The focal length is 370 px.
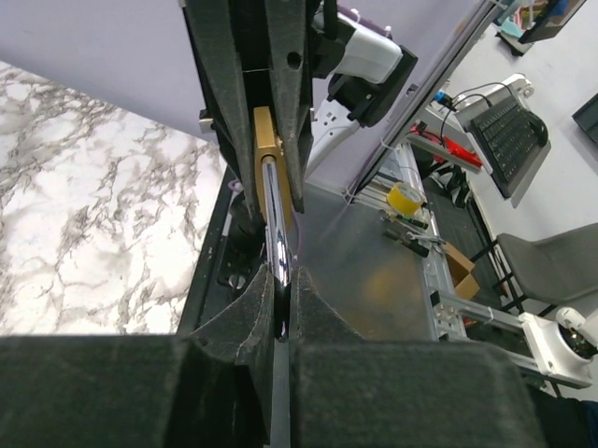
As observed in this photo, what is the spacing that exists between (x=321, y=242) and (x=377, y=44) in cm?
46.2

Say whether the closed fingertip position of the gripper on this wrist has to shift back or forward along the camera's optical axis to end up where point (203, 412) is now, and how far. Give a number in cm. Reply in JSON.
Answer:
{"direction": "back", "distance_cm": 11.3}

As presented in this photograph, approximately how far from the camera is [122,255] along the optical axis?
1.992 ft

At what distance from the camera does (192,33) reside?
188 mm

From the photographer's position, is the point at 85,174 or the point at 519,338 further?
the point at 519,338

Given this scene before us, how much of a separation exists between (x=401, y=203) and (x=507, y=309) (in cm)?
140.2

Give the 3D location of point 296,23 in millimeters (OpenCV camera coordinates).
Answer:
(-2, -106, 189)

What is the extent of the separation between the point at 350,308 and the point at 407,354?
2.400 ft

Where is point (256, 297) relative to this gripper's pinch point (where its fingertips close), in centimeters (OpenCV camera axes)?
(-0.7, 0.1, -4.3)

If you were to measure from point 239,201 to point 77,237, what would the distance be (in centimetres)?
27.0

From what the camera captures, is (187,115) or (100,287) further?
(187,115)

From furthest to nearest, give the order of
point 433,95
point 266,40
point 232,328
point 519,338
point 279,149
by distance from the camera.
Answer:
point 519,338, point 433,95, point 266,40, point 279,149, point 232,328

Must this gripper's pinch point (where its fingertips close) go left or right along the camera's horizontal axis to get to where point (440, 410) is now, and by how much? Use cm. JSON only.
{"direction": "right", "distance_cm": 1.8}

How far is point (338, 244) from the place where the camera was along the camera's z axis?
0.849 meters

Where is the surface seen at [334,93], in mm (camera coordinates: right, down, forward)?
(52, -210, 568)

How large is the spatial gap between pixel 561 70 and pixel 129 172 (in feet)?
10.035

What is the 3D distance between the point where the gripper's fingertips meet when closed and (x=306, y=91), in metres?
0.129

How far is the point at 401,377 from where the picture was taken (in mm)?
33

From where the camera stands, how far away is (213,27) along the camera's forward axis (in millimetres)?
187

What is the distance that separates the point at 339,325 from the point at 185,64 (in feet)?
2.690

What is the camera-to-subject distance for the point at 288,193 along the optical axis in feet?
0.630

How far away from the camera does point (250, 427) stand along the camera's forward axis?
0.064 meters

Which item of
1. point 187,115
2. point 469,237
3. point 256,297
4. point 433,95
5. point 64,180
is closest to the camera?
point 256,297

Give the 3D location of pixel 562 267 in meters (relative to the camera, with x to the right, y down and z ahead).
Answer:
(1.466, 0.218, 2.030)

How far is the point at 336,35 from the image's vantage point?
32.8 centimetres

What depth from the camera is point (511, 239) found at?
80.75 inches

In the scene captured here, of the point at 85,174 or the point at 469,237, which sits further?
the point at 469,237
